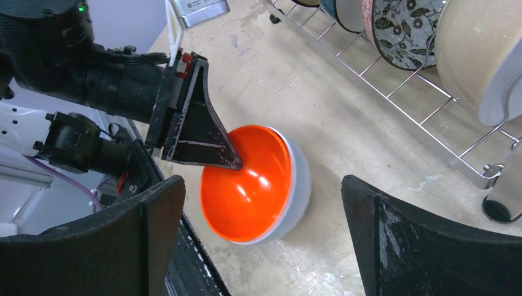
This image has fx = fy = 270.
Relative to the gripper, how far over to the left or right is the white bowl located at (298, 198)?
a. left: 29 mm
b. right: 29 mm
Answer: b
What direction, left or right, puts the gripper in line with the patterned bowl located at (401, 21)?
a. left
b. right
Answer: b
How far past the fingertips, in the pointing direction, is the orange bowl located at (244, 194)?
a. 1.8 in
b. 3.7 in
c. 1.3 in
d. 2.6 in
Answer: d
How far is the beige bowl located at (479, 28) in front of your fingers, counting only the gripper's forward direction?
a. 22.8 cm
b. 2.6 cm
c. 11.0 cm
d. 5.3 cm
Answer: d
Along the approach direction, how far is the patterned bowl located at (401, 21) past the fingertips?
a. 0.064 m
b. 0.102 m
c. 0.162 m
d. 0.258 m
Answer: c
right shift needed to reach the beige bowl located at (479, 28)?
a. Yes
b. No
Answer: a
